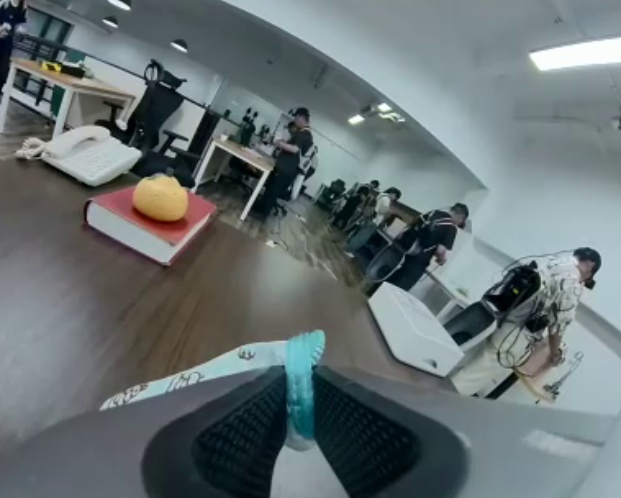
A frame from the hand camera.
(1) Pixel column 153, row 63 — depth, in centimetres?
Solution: 129.5 centimetres.
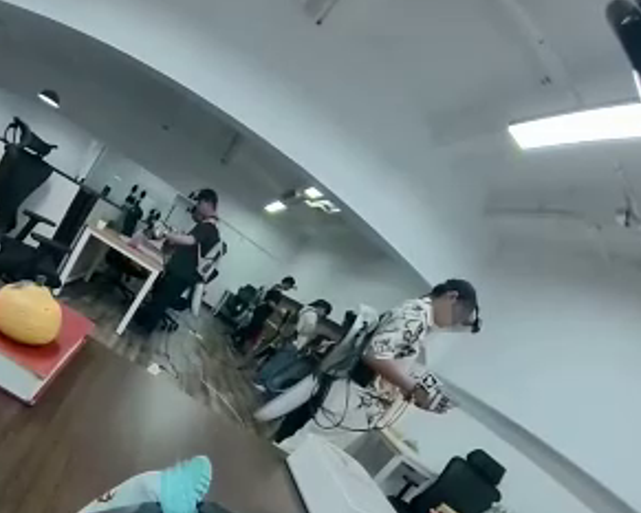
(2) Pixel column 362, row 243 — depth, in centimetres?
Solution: 563.4 centimetres.
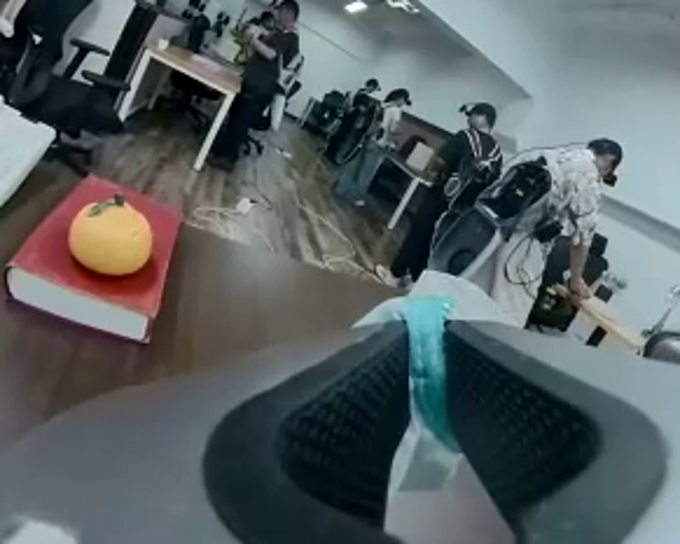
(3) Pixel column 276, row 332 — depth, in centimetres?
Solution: 56.8 centimetres.
